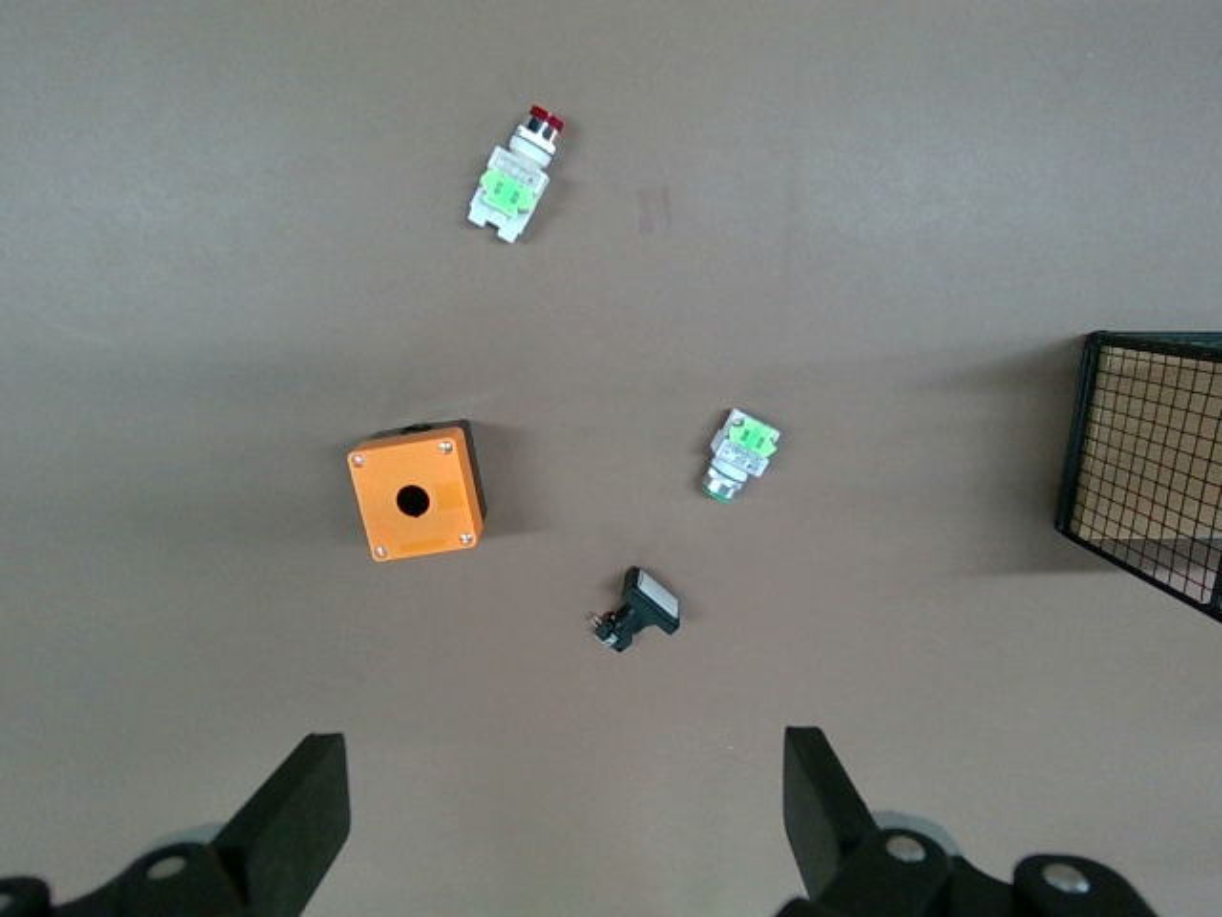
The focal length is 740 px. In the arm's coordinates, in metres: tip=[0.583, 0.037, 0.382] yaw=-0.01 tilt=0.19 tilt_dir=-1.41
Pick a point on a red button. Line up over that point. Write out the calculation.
Red button: pixel (510, 178)
Going straight down, the gripper lands at: (583, 406)
Gap right in the image ≈ -0.042 m
Gap up in the image ≈ 0.156 m
Image right, in the arm's axes = (cos(yaw), sin(yaw)) = (cos(-0.01), sin(-0.01)) = (1.000, -0.010)
Image up, in the arm's axes = (-sin(yaw), cos(yaw)) = (0.010, 1.000)
Move = gap right · image right + gap up · image up = -0.042 · (1.000, -0.010) + 0.156 · (0.010, 1.000) = (-0.040, 0.156) m
Target = tip + move = (0.583, 0.037) + (-0.040, 0.156) = (0.543, 0.193) m
Length of the move = √((-0.040)² + 0.156²) = 0.161 m
Already lined up (within 0.02 m)? 0.161 ≥ 0.02, so no
